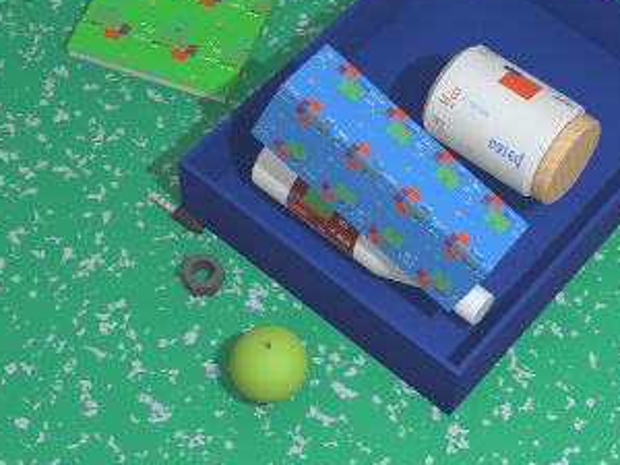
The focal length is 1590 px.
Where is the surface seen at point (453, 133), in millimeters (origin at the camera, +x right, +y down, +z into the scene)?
(121, -83, 1328)

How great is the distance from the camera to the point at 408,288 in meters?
1.360

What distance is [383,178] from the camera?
4.082 feet

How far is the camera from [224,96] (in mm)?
1446

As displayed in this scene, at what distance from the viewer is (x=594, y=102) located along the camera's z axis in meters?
1.466

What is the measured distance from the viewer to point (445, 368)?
124.5 cm

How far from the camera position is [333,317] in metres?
1.328

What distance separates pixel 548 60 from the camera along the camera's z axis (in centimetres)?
149.0

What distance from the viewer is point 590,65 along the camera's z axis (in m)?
1.489

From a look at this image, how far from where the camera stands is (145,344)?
1329 mm
